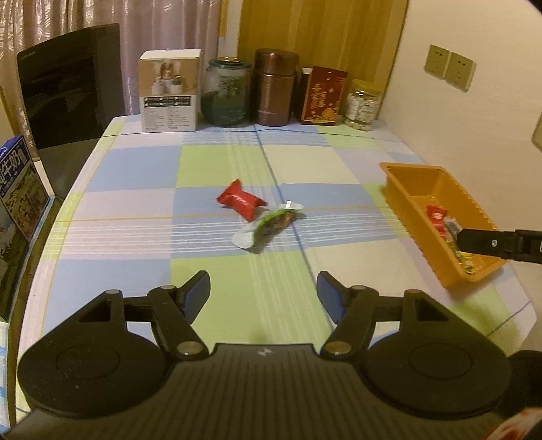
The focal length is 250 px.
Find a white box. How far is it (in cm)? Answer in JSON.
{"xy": [169, 90], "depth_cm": 47.8}
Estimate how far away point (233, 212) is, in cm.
38.4
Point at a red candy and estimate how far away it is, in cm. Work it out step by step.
Location: (241, 200)
Opposite edges: (225, 188), (257, 214)
Apparent size = √((257 − 225)² + (214 − 188)²) = 41 px
Real size ≈ 6.2 cm
Distance = focal length × real size ÷ apparent size = 250 × 6.2 ÷ 41 = 37.8 cm
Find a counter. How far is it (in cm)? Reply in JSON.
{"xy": [142, 169], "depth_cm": 43.3}
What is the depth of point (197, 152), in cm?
49.5
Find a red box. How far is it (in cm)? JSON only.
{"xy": [324, 96], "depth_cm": 60.4}
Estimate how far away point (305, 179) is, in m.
0.470
